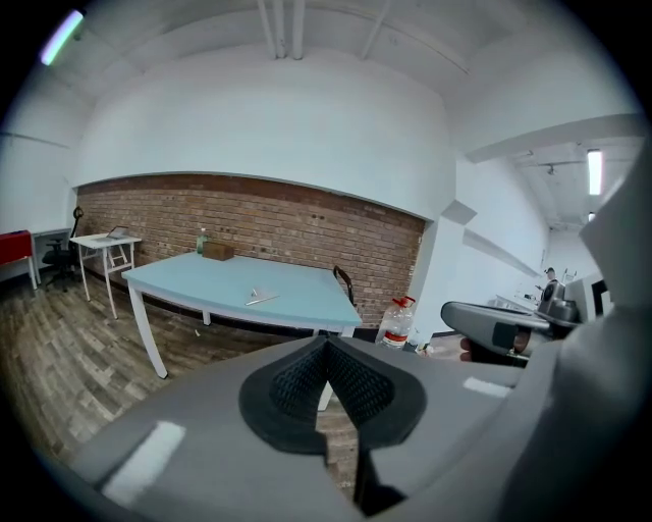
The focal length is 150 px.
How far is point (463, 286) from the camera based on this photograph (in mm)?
1482

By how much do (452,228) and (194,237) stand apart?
2431 millimetres

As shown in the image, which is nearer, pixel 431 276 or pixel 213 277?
pixel 213 277

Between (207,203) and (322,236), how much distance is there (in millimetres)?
1059

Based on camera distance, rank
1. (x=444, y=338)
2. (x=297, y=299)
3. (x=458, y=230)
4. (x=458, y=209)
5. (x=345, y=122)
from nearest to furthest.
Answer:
(x=297, y=299) → (x=345, y=122) → (x=458, y=209) → (x=458, y=230) → (x=444, y=338)

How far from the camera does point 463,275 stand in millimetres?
1451

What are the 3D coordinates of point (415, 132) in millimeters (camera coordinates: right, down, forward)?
(848, -1210, 1072)

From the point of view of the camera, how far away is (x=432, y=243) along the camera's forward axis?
126.4cm

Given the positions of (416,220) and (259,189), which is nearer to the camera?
(259,189)

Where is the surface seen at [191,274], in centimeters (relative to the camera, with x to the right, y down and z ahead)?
(-69.4, 7.6, 64.5)

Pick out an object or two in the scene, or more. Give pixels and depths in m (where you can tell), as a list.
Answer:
- white desk [107, 244]
- table [295, 302]: 0.650 m

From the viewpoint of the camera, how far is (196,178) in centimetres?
103.7

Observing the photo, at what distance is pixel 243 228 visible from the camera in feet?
3.894

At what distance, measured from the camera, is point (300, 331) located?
4.759 feet

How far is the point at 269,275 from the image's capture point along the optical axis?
0.907 meters

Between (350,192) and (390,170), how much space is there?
16.31 inches

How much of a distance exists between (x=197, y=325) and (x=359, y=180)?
77.15 inches

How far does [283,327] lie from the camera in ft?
4.635
